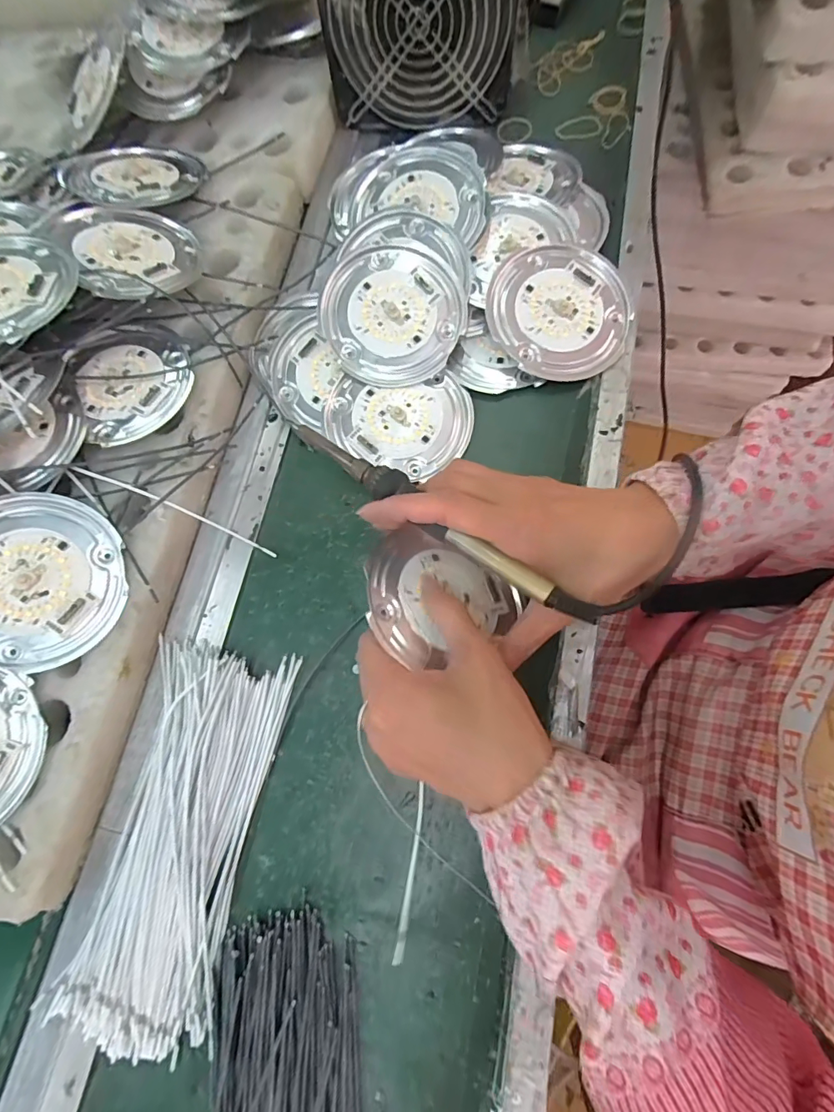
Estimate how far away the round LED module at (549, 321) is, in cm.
34.4
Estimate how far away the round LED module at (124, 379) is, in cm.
32.9
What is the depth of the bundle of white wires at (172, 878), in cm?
27.2
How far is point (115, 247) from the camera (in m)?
0.337
